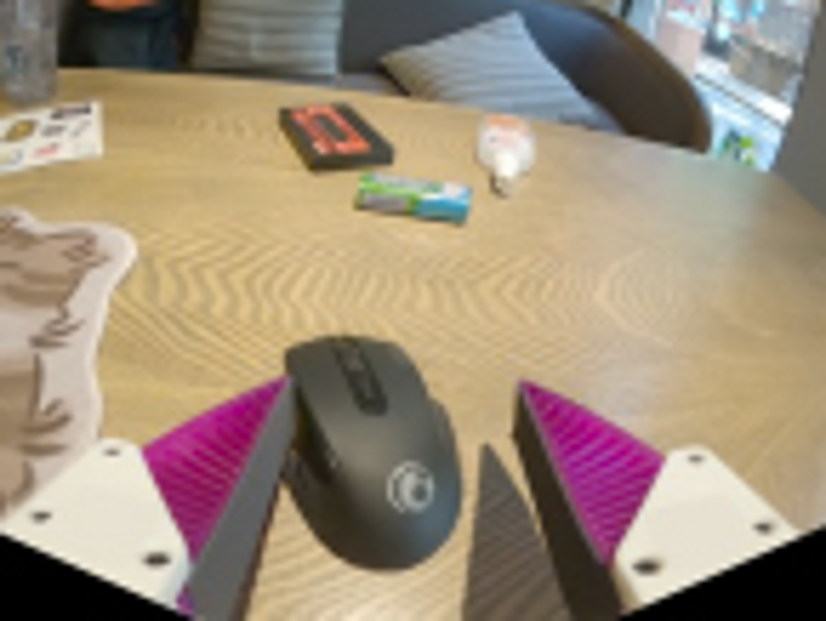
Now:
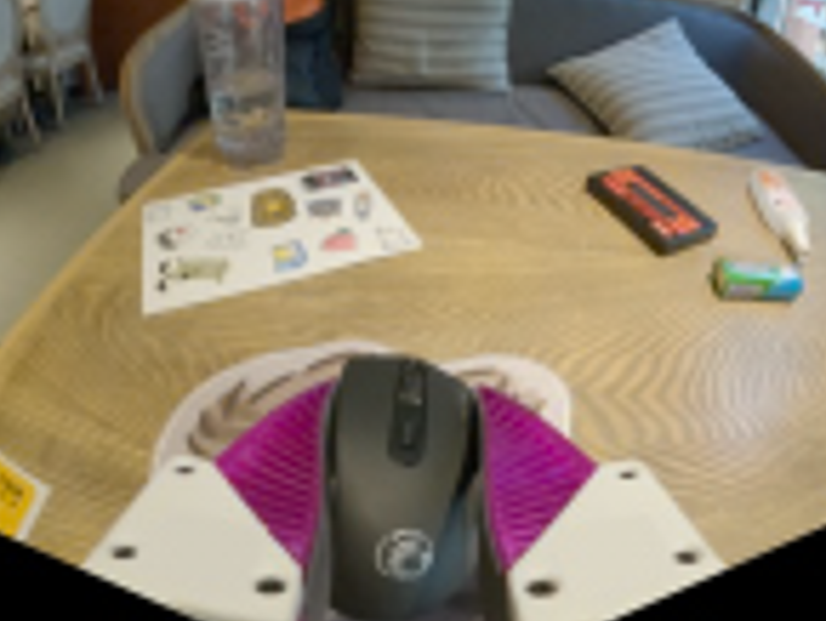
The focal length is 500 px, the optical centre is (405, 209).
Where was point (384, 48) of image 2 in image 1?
[220, 33]
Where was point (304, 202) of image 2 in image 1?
[43, 126]
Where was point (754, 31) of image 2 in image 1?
[606, 25]
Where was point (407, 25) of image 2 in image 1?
[243, 12]
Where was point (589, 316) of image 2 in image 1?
[200, 206]
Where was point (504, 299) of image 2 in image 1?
[135, 190]
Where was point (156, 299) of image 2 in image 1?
out of view
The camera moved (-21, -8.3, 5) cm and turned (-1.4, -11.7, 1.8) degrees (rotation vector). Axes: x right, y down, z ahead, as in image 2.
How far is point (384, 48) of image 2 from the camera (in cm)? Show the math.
Same point in image 1: (220, 33)
Lens distortion: too large to triangulate
Depth ≈ 130.6 cm
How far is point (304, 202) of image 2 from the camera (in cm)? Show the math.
Same point in image 1: (43, 126)
Lens distortion: too large to triangulate
Depth ≈ 45.1 cm
